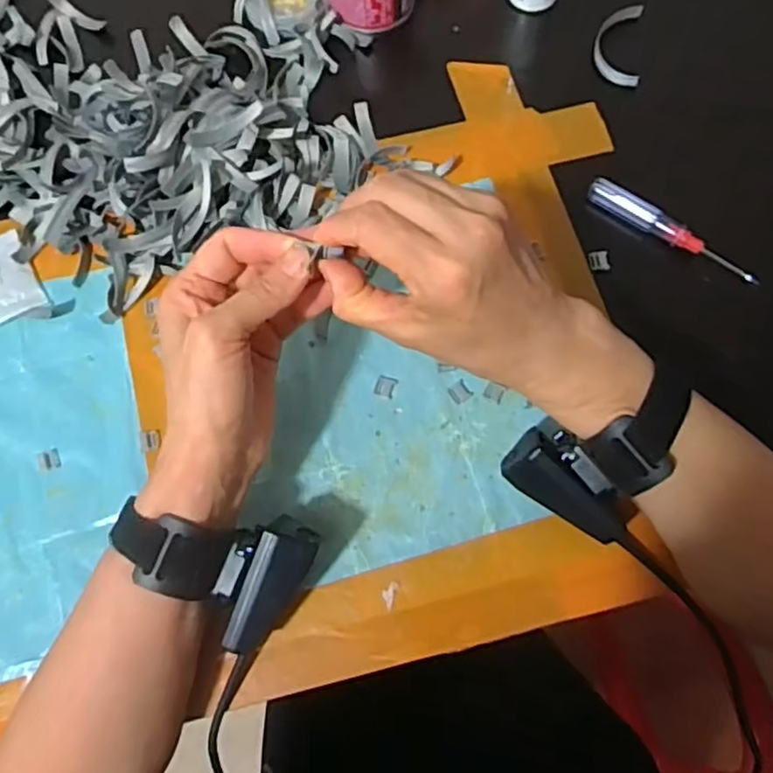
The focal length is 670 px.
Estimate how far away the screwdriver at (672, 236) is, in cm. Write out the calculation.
Edges: (590, 187), (758, 282)
True span across the line of sight: about 12.9 cm
Apparent span = sqrt((758 - 590)^2 + (282 - 187)^2) = 193 px
Depth = focal length * true span / apparent span = 670 * 12.9 / 193 = 44.8 cm
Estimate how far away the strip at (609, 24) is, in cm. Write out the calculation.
Edges: (627, 6), (623, 87)
True span across the line of sight: about 6.0 cm
Apparent span = sqrt((627 - 623)^2 + (87 - 6)^2) = 81 px
Depth = focal length * true span / apparent span = 670 * 6.0 / 81 = 49.6 cm
